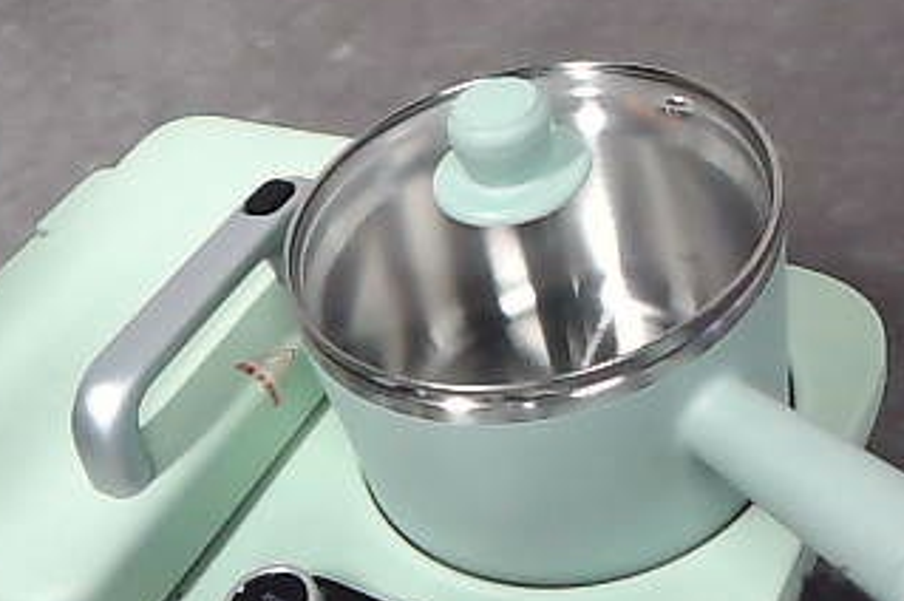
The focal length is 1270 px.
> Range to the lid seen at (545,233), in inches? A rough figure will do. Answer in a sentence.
The distance from the camera to the lid seen at (545,233) is 15in.
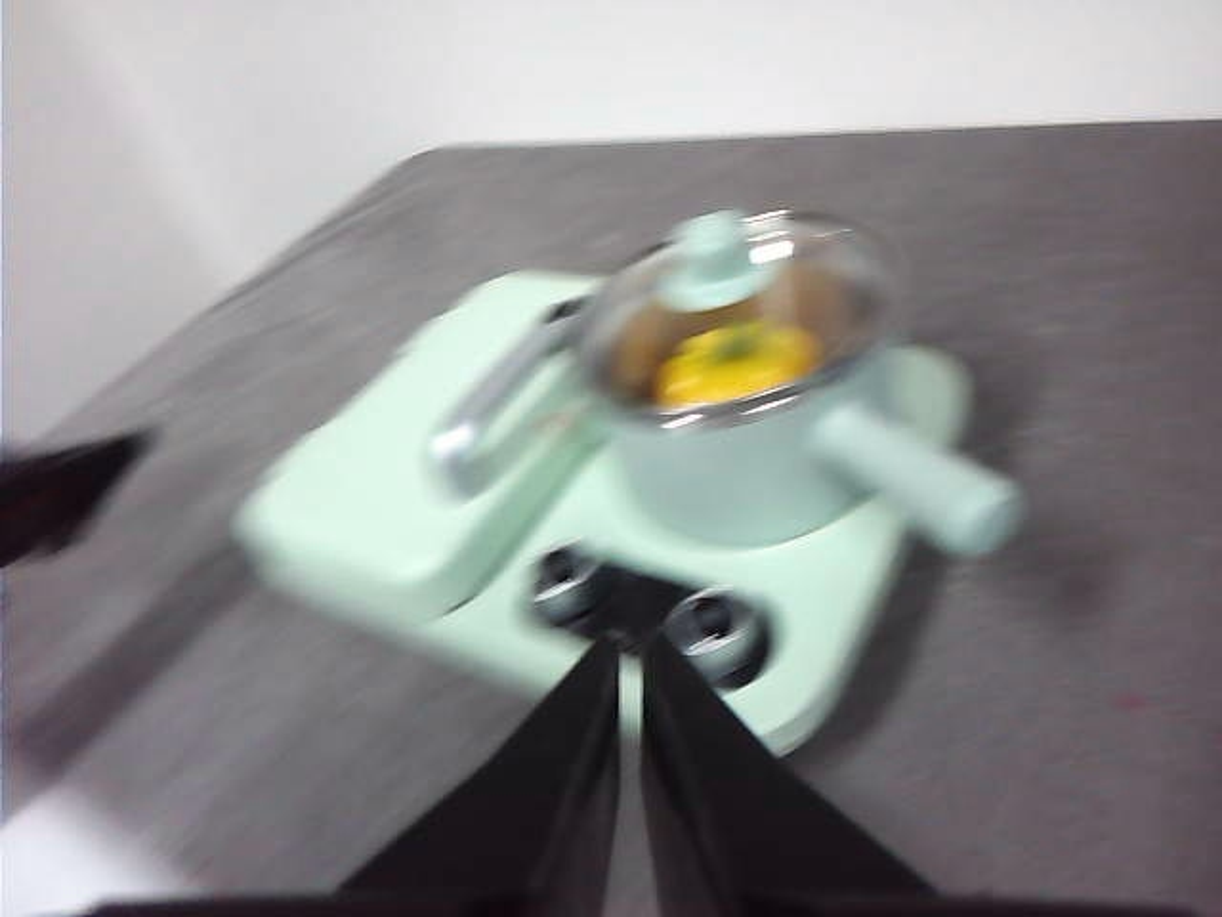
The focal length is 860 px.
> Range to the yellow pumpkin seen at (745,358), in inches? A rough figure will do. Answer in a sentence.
The distance from the camera to the yellow pumpkin seen at (745,358) is 17in.
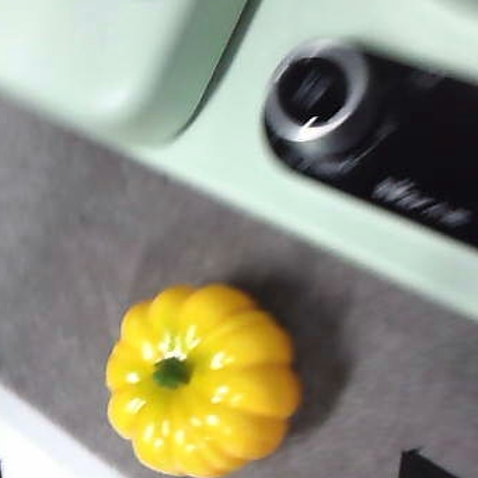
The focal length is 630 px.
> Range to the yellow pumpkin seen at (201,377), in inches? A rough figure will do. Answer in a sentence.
The distance from the camera to the yellow pumpkin seen at (201,377) is 10in.
